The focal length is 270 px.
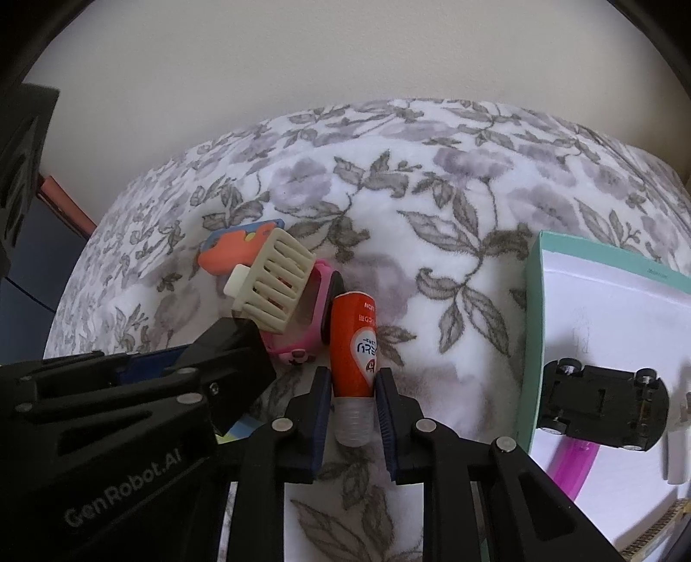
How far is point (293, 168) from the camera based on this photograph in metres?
0.23

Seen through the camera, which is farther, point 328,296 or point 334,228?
point 334,228

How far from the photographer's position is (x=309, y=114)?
0.30 m

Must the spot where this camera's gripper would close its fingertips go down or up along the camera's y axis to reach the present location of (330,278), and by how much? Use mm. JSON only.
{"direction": "up", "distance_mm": 52}

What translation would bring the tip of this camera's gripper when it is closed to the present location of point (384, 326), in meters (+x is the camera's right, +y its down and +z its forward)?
(0.018, -0.025, 0.019)

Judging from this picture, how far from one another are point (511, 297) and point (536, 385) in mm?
61

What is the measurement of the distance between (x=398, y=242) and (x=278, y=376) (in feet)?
0.37

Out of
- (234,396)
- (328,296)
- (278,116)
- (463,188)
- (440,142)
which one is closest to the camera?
(234,396)

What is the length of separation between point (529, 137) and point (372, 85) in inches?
8.48

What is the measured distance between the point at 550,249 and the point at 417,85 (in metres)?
0.29

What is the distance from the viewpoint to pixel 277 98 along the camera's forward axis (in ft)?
1.02

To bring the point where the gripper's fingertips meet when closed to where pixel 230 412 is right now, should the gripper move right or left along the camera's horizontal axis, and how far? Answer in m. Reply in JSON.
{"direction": "left", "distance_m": 0.054}

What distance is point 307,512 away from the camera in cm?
11.1

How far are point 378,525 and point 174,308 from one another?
0.23 meters

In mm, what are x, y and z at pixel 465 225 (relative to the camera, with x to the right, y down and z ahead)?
(78, -54, 162)

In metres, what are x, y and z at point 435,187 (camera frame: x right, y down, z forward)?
(0.064, -0.089, 0.180)

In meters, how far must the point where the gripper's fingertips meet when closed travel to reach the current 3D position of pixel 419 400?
0.04

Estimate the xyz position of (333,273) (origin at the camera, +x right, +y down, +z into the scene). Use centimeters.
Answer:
(-1.0, -1.8, 15.3)

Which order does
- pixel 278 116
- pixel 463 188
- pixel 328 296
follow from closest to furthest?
1. pixel 328 296
2. pixel 463 188
3. pixel 278 116

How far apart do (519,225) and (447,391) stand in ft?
0.40

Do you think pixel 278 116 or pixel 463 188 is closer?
pixel 463 188

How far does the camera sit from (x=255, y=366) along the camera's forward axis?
0.388ft

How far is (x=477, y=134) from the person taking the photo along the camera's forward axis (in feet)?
0.66

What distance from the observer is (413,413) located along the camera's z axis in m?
0.09

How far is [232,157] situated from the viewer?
303 millimetres

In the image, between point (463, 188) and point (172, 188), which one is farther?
point (172, 188)

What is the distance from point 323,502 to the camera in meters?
0.11
